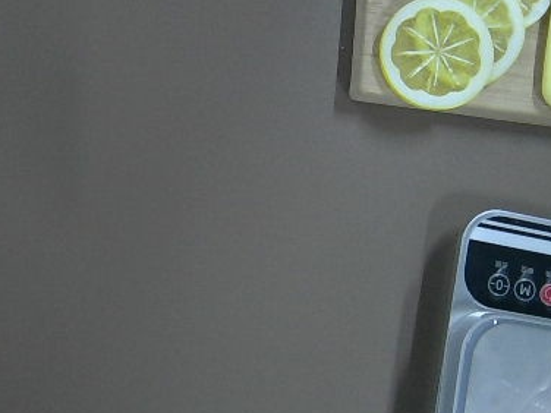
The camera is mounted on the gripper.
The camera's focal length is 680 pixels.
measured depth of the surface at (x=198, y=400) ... 34 cm.
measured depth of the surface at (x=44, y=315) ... 33 cm.
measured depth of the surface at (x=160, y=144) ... 35 cm.
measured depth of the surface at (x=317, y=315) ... 36 cm.
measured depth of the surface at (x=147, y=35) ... 35 cm.
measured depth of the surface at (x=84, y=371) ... 33 cm.
